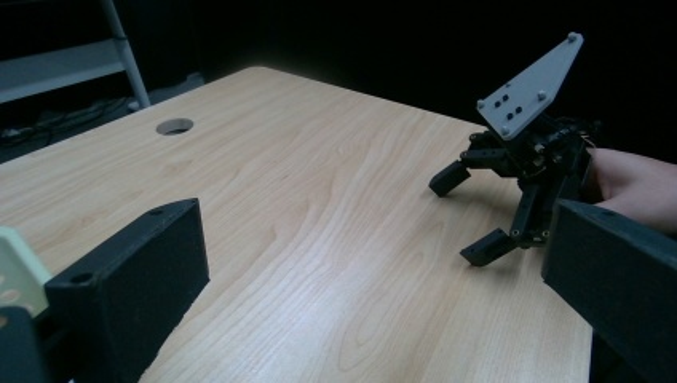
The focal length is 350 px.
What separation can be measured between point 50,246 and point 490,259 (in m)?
0.380

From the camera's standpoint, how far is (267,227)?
32.9 cm

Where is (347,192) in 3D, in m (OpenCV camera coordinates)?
(0.009, 0.000, 0.376)

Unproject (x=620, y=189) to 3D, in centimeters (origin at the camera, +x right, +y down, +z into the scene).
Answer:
(22.0, -0.2, 26.9)

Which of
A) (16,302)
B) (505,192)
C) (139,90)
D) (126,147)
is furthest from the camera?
(139,90)

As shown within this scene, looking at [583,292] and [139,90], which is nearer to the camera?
[583,292]

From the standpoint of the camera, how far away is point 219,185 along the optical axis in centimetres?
37.8

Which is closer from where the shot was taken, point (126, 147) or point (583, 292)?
point (583, 292)

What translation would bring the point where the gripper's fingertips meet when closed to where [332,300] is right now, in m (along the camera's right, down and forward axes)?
(-0.014, 0.077, 0.156)

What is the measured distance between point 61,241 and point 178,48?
209.6 cm

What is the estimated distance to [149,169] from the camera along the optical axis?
0.398m

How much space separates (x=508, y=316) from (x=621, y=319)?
0.708 feet

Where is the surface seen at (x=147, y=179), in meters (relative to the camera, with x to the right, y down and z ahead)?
(-0.213, -0.014, 0.384)

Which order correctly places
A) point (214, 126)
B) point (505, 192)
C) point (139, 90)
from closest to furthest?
point (505, 192), point (214, 126), point (139, 90)

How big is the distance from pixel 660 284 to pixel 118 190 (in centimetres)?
42.3

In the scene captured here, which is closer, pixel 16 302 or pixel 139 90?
pixel 16 302

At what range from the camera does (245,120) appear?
497 mm

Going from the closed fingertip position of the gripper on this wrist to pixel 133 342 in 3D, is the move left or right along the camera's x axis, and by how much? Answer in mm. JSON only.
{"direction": "left", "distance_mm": 47}

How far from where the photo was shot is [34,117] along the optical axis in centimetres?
172.7

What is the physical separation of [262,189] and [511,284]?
0.839ft

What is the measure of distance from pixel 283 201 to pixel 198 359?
0.169 m

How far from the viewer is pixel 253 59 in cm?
111.2

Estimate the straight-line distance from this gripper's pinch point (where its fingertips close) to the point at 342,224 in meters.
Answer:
0.225

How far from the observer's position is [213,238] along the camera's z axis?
316mm

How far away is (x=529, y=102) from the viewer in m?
0.249

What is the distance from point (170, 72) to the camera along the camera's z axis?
2.085m

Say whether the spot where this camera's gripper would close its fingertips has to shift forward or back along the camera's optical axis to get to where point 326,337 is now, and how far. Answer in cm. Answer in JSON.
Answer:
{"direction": "forward", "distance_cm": 13.1}
